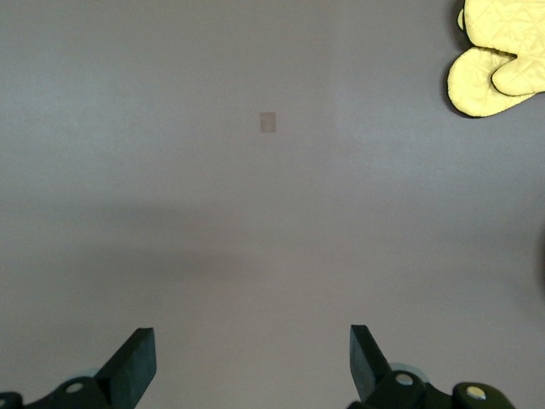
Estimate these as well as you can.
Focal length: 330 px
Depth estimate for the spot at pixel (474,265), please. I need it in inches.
About 20.3 inches
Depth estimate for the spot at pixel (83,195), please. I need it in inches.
About 20.1 inches
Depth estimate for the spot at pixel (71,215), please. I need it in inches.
About 20.3 inches
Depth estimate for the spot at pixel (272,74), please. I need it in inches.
About 19.1 inches
